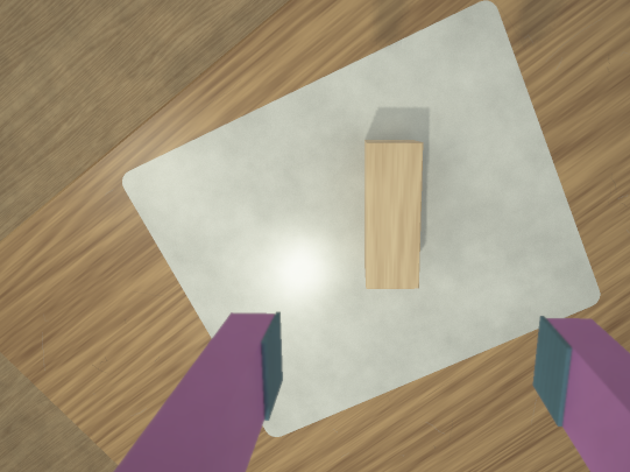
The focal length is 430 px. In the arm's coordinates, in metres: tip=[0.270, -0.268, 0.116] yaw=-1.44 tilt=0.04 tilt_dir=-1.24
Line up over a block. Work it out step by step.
Block: at (393, 213)
Spot straight below the gripper: (376, 211)
Offset right in the picture ≈ 0.011 m
Offset up in the picture ≈ -0.001 m
Picture right, in the arm's axes = (cos(yaw), sin(yaw)) = (cos(-1.44), sin(-1.44)) = (0.130, -0.991)
Picture up, in the arm's axes = (-sin(yaw), cos(yaw)) = (0.991, 0.130)
Move = offset right × picture right + offset up × picture up = 0.011 × (0.130, -0.991) + (-0.001) × (0.991, 0.130) = (0.000, -0.011) m
New position = tip + move = (0.270, -0.268) + (0.000, -0.011) = (0.270, -0.279) m
Distance to move = √(0.000² + (-0.011)²) = 0.011 m
Lined up to begin with (within 0.02 m)? 0.011 < 0.02, so yes
